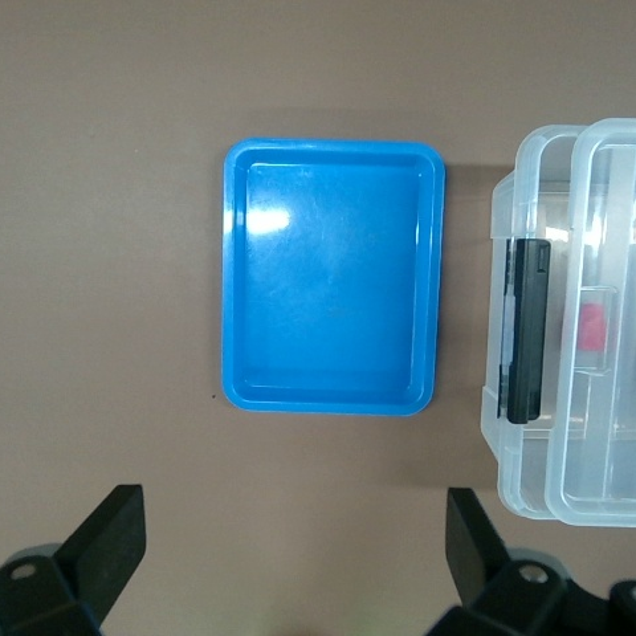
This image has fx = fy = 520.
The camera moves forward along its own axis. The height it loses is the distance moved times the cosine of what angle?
7°
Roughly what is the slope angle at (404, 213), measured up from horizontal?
0°
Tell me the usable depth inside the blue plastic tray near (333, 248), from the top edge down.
2.6 centimeters
